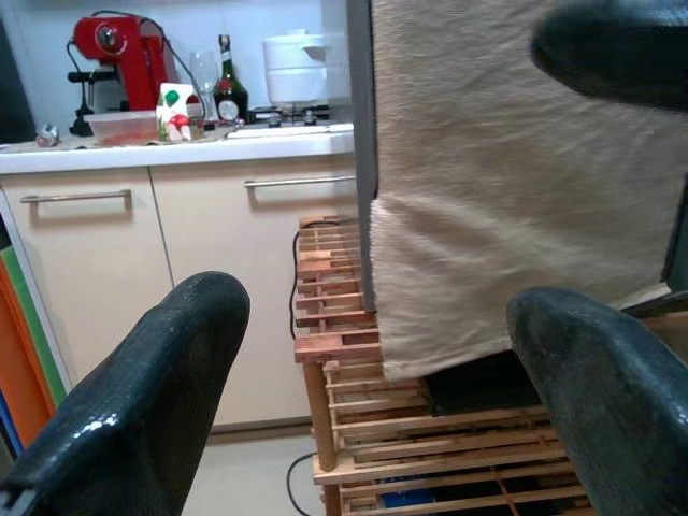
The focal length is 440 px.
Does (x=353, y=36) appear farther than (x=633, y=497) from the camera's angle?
Yes

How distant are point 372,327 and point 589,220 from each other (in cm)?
25.2

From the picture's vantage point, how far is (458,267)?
0.381 meters

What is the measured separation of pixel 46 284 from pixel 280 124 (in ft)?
1.955

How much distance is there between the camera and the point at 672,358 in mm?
67

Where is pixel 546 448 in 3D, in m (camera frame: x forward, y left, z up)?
(0.553, -0.254, -0.244)

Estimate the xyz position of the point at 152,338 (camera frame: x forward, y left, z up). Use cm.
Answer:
(6.8, 3.1, -1.3)

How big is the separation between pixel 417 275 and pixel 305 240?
43.6cm

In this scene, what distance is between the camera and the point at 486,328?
0.408 m

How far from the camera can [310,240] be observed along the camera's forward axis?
79.2 cm

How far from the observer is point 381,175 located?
355 millimetres

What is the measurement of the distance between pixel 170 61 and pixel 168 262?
0.548 meters

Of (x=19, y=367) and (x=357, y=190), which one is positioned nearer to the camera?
(x=357, y=190)

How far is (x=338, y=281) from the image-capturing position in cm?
62.1

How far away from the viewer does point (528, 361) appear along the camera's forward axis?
0.316 ft

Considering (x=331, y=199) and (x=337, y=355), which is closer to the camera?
(x=337, y=355)

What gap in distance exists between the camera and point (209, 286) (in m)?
0.089
